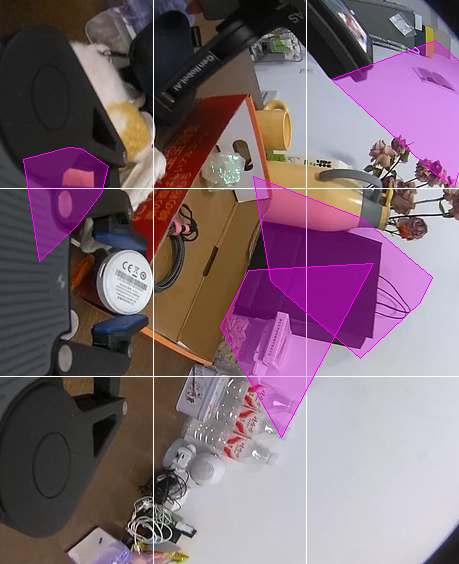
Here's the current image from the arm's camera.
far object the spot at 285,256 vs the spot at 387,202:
The spot at 285,256
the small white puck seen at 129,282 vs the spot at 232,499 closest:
The small white puck seen at 129,282
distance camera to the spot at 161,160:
18.2 cm
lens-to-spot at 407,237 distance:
39.5 cm
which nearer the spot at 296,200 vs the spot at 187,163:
The spot at 187,163
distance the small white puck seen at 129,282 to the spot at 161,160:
10.7 cm
